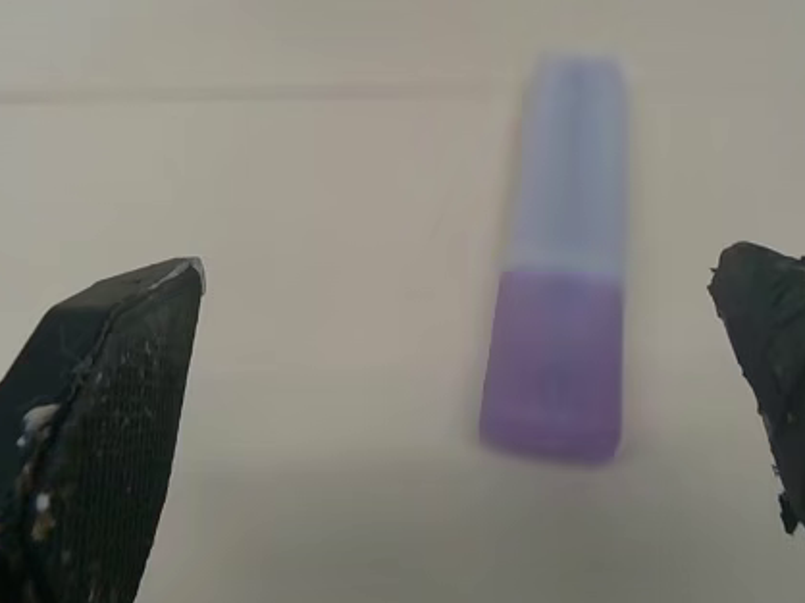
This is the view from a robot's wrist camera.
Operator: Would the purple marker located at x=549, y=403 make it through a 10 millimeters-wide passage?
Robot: nope
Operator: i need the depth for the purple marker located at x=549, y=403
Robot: Maybe 6 inches.
